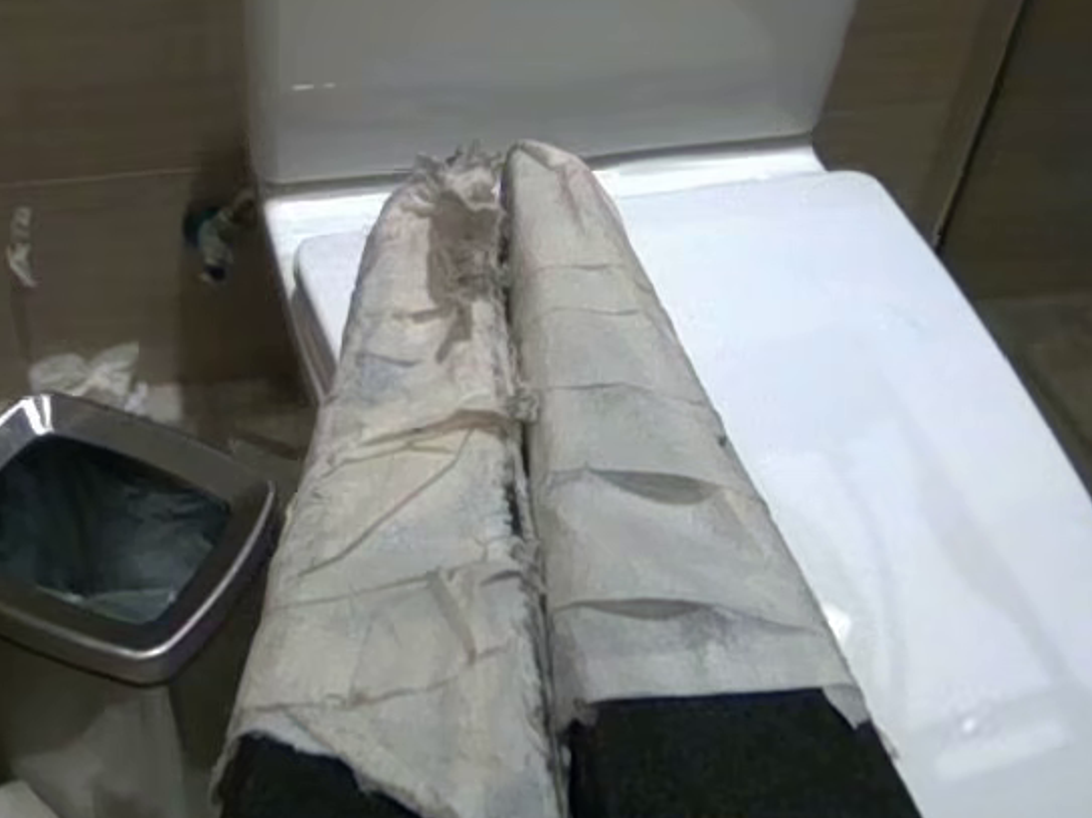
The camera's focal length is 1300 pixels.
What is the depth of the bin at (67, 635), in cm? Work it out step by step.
Actual span ≈ 29.2 cm
Edge pixels: (36, 790), (114, 408)
Span in pixels = √((114 - 36)² + (790 - 408)²) = 390 px
Depth = focal length × actual span / span in pixels = 1300 × 29.2 / 390 = 97.3 cm
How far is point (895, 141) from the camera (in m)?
1.269
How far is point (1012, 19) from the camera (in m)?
1.191
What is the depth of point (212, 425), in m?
1.348
